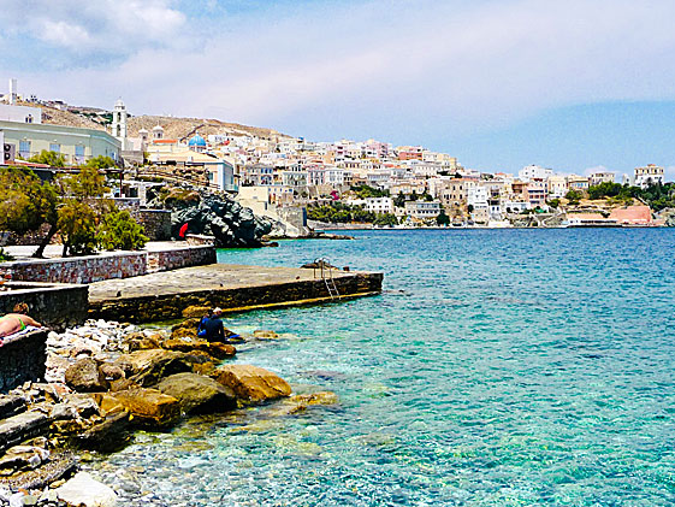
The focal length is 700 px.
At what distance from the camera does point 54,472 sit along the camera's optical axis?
8.97 metres

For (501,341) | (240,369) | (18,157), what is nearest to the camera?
(240,369)

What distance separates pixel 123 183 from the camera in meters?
52.6

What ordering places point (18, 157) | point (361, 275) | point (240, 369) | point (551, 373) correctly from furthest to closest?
point (18, 157) → point (361, 275) → point (551, 373) → point (240, 369)

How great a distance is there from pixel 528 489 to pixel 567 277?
38846 mm

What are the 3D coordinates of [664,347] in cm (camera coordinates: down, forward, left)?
(288, 2191, -1008)

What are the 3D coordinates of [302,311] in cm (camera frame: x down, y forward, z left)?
(228, 2811, 139)

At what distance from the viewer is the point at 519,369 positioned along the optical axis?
59.7ft

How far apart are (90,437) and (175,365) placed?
425cm

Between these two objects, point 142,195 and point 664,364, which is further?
point 142,195

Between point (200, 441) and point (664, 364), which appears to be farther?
point (664, 364)

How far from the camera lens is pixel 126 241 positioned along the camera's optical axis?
3334 cm

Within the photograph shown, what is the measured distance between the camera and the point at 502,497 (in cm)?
985

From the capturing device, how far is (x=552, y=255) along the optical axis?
243 feet

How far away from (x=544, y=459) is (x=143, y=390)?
703 centimetres

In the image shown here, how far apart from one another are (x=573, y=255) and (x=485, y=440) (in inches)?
2597

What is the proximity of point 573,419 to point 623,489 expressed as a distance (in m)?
3.44

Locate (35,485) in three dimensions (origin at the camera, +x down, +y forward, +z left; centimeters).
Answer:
(277, 854, 361)

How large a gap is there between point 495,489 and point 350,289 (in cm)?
2277

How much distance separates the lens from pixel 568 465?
438 inches

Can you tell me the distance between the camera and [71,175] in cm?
4029

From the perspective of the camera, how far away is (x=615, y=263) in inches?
2503

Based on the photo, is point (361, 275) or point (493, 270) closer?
point (361, 275)
